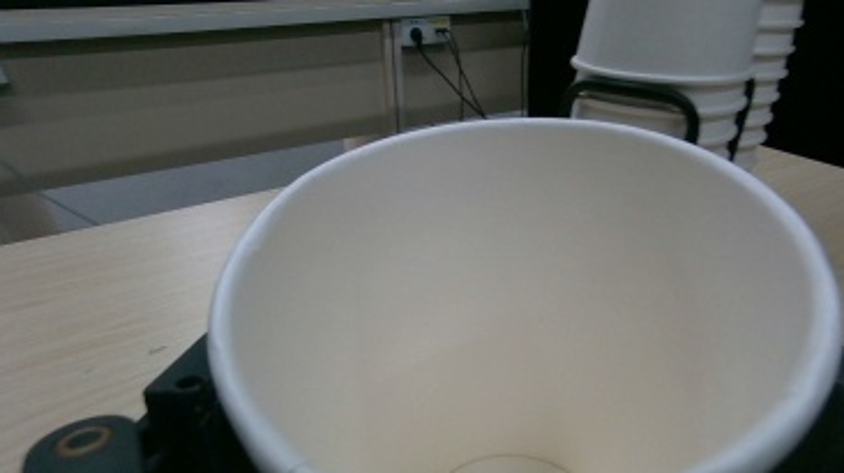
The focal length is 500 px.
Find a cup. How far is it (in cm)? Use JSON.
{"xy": [520, 335], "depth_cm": 15.0}
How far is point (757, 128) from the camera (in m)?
0.318
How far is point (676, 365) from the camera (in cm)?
10.2
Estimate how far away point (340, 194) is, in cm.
10.0
